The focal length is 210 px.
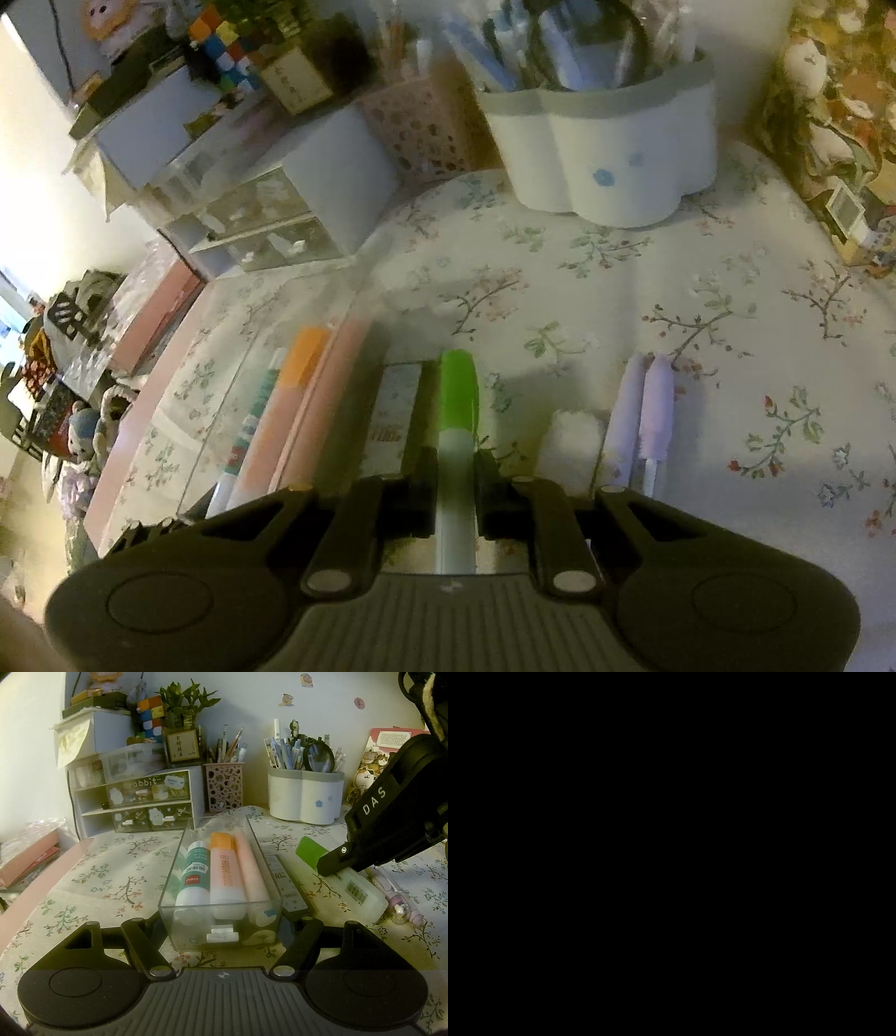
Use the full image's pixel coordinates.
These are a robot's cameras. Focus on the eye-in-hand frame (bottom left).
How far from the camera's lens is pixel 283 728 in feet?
1.19

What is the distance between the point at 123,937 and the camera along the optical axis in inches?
3.19

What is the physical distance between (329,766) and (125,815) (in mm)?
348

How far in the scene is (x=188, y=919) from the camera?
11.6 centimetres

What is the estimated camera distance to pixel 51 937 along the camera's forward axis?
134mm

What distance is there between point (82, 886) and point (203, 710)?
1.289ft

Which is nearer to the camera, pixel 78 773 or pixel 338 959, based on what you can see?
pixel 338 959

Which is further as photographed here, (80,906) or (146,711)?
(146,711)

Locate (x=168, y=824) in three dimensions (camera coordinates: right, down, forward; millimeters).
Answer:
(-86, -57, 318)

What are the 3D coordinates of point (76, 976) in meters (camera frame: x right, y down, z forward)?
(-0.049, 0.039, 0.049)

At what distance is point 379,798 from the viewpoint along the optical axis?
0.271 feet

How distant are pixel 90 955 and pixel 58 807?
0.59 metres

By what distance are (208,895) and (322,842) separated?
203 mm

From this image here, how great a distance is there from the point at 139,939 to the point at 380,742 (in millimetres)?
521

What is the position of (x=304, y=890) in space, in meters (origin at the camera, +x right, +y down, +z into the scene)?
(0.076, 0.028, 0.184)

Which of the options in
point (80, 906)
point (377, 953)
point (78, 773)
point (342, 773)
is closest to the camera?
point (377, 953)

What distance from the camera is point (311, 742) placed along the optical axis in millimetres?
278

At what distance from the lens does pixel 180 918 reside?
114 millimetres

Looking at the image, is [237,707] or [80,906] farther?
[237,707]

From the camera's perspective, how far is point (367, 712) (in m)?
0.31

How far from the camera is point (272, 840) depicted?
0.919ft

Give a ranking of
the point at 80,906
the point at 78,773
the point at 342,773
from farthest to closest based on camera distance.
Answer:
the point at 342,773, the point at 78,773, the point at 80,906

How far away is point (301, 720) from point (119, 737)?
1.181 feet
